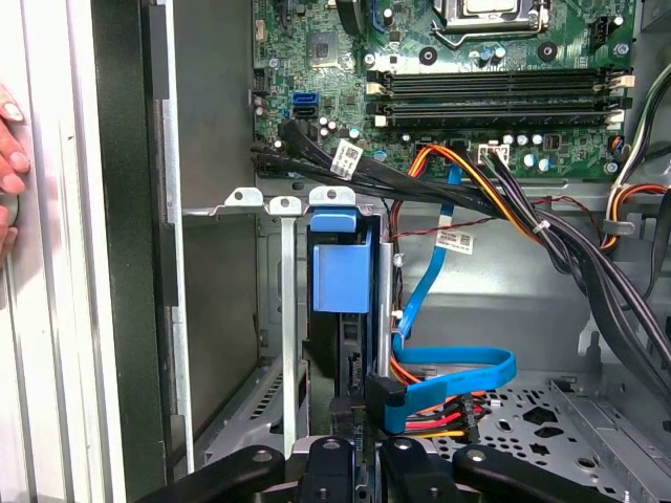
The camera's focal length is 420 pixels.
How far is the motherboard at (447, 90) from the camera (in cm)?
26.7
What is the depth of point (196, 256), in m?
0.216
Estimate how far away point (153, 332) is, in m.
0.155
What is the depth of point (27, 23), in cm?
33.3
